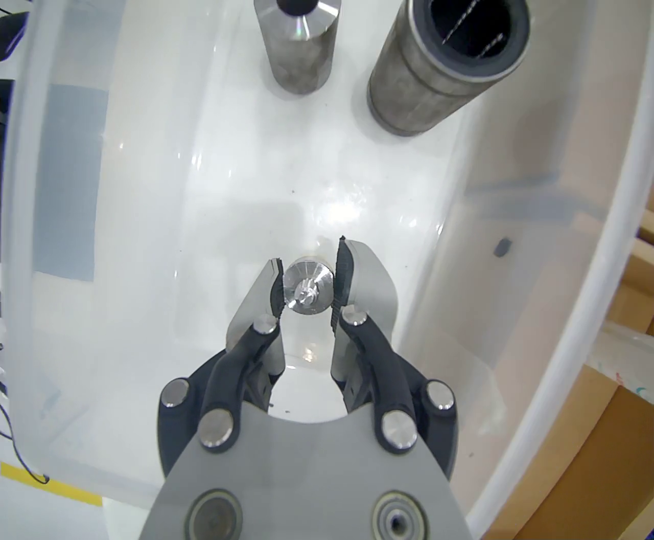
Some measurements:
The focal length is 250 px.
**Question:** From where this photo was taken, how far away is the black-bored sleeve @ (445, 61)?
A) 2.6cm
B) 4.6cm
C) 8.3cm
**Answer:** C) 8.3cm

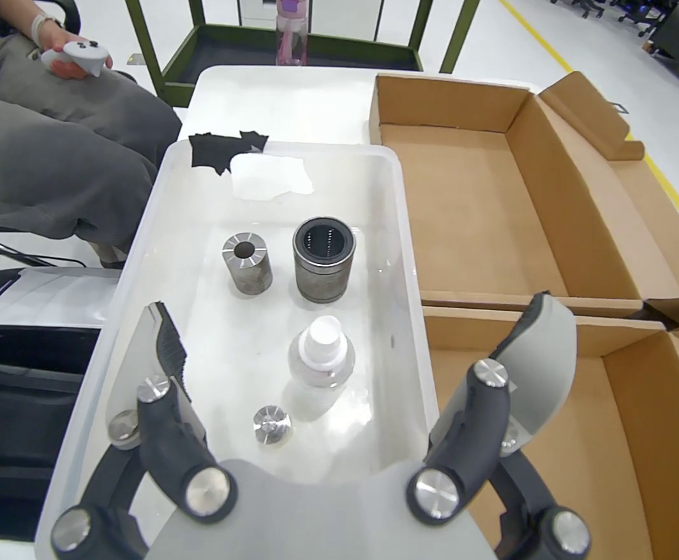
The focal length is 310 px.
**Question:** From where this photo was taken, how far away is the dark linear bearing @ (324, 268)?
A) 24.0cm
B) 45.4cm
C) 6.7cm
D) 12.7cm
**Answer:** A) 24.0cm

